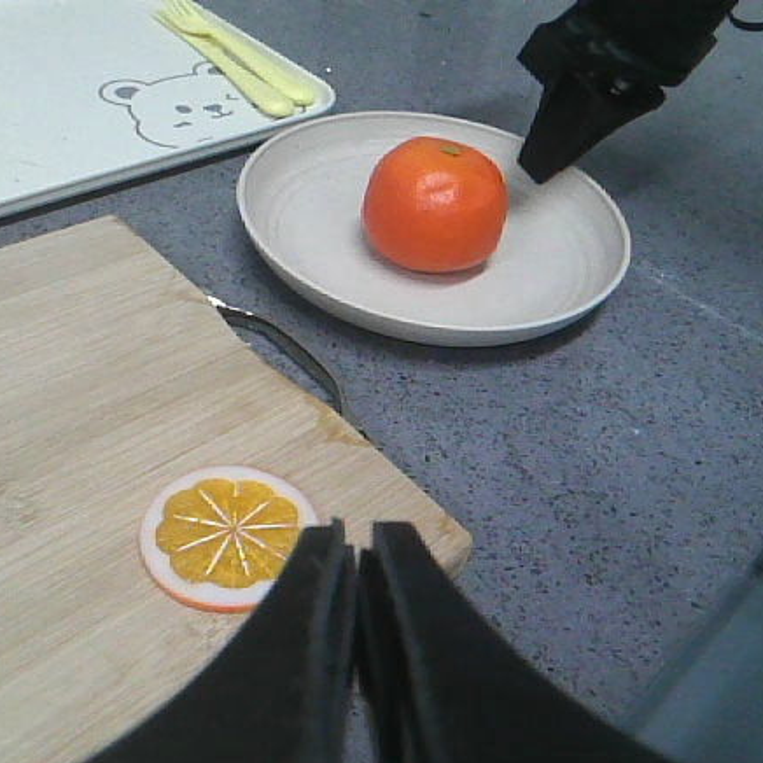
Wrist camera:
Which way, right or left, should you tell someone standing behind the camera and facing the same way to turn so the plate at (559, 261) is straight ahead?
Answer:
right
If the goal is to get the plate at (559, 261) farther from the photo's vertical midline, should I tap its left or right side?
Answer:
left
